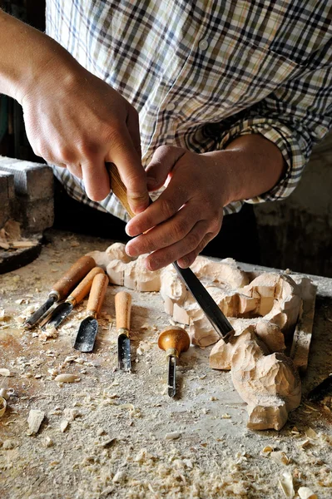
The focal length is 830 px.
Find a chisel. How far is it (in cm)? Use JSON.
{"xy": [182, 273], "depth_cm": 94.5}
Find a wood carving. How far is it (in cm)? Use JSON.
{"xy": [247, 318], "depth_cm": 101.2}
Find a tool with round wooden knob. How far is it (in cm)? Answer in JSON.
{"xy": [173, 352], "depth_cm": 94.2}
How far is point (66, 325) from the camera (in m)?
1.011
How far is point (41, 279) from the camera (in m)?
1.126
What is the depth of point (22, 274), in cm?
113.7
